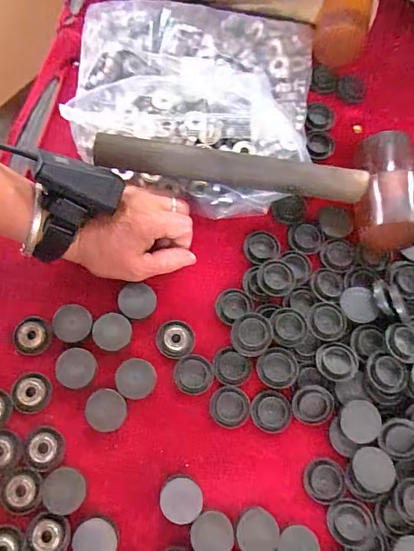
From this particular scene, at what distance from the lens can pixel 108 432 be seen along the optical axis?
12.70 inches

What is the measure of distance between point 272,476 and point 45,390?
0.643ft

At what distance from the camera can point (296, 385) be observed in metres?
0.34

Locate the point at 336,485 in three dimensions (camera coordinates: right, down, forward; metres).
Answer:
(0.101, 0.169, 0.330)

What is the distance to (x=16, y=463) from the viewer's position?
1.016 ft

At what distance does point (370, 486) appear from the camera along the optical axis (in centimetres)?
32.9

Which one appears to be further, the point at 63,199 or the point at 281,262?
the point at 281,262

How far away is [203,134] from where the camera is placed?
1.307ft

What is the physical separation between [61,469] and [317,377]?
21.9 centimetres

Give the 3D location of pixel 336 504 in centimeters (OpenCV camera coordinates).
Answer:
(10.0, 18.1, 32.5)

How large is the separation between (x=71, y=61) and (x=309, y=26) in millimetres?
258

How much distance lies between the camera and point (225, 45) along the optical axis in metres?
0.43

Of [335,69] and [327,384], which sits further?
[335,69]

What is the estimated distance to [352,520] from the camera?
1.050 ft

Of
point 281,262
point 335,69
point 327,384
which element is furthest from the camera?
point 335,69

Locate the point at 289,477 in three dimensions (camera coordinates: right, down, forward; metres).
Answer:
(0.064, 0.162, 0.328)

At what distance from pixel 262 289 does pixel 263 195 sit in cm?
8.7

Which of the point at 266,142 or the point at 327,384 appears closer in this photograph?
the point at 327,384

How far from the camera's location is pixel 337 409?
0.34 m

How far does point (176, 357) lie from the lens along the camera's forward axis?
34.9 cm

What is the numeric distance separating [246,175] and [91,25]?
240 millimetres

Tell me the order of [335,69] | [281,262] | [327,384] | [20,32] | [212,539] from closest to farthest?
[212,539] < [327,384] < [281,262] < [335,69] < [20,32]

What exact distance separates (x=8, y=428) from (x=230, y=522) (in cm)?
18.9
